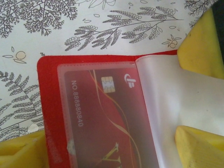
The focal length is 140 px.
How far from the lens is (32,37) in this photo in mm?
113

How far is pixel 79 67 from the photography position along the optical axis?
8.5 cm

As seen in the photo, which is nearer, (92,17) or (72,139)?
(72,139)

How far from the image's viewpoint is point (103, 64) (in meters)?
0.093

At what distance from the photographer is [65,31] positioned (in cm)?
11.6

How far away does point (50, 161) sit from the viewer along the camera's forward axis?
6.8 cm

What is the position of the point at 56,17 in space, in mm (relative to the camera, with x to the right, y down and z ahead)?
(-50, -58, 119)

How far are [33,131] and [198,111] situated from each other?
12.2cm

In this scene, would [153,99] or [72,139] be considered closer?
[72,139]

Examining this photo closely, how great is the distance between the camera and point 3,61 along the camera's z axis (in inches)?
4.18

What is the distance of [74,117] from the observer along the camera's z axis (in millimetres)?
76

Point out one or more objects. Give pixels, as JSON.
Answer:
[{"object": "clear sleeve", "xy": [175, 101]}]

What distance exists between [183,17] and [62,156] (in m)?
0.150

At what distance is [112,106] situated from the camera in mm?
87

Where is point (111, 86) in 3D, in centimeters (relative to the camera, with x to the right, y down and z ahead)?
(-0.1, 0.2, 9.1)

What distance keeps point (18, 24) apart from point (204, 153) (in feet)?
0.524

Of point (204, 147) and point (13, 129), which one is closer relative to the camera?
point (204, 147)

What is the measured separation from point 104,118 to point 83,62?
0.038 meters
